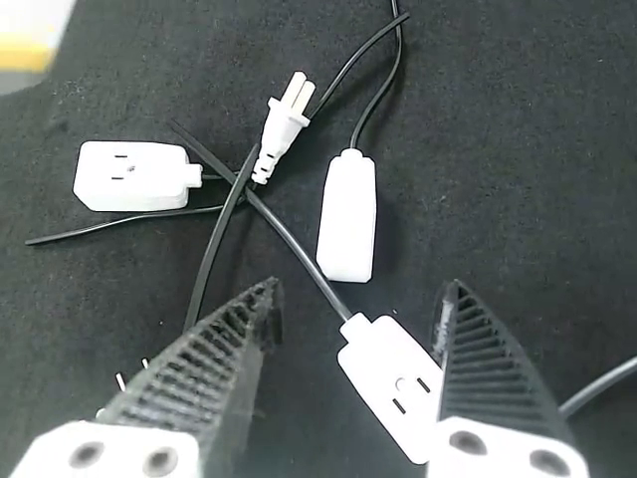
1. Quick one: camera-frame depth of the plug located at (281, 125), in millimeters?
about 212 mm
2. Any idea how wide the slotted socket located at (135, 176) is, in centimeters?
about 3.4 cm
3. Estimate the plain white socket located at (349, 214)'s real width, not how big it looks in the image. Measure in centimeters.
about 2.4 cm
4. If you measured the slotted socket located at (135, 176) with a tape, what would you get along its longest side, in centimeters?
about 5.9 cm
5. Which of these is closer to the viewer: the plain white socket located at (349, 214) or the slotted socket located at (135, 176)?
the plain white socket
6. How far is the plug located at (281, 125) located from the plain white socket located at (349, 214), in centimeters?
about 6.1 cm
